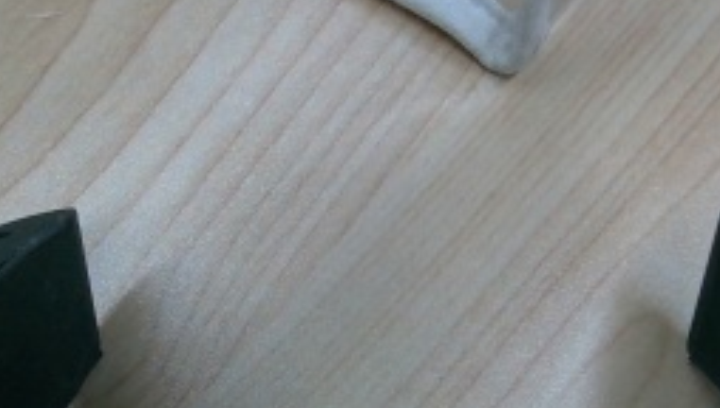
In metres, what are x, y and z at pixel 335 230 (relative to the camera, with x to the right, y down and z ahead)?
(-0.004, 0.005, 0.104)

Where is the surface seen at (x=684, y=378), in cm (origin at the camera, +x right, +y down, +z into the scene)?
(5.1, 2.8, 9.5)

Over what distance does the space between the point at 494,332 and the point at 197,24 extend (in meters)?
0.081

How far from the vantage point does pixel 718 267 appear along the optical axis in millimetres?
78

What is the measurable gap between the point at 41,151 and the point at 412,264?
0.068m

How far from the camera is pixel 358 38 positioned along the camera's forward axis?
12.2 centimetres

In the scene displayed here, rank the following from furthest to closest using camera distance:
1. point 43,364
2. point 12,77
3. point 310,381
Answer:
point 12,77, point 310,381, point 43,364

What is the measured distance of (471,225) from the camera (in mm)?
106

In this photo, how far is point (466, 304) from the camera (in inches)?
3.91

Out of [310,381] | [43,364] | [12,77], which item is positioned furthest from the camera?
[12,77]

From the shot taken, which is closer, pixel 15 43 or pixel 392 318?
pixel 392 318

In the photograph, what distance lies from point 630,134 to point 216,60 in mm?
78

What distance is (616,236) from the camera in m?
0.105

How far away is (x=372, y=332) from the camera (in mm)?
97

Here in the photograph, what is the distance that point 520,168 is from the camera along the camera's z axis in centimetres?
11.1

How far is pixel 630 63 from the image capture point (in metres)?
0.122

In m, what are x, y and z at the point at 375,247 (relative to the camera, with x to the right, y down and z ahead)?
(0.003, 0.007, 0.103)

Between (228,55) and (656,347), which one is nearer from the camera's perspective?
(656,347)

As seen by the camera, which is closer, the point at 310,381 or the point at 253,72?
the point at 310,381

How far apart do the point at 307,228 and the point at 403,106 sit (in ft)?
0.098

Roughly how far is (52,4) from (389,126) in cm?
7.1

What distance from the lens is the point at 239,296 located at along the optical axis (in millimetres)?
99

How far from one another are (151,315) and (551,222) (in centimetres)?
6.8
